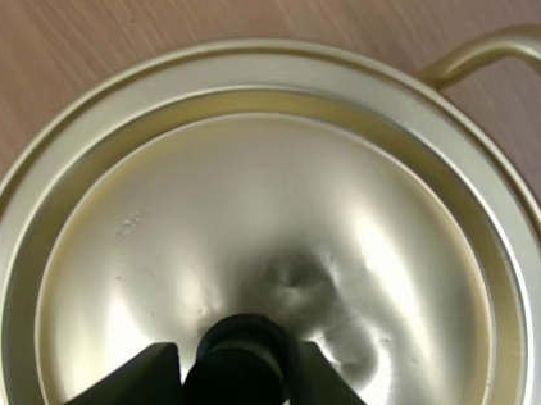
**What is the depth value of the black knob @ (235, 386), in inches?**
4.4 in

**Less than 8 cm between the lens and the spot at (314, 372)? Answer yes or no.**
No

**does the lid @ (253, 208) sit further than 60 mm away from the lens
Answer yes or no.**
Yes

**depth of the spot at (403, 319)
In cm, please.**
14.1 cm

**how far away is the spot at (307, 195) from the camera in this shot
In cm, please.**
14.3 cm

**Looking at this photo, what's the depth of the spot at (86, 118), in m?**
0.142 m

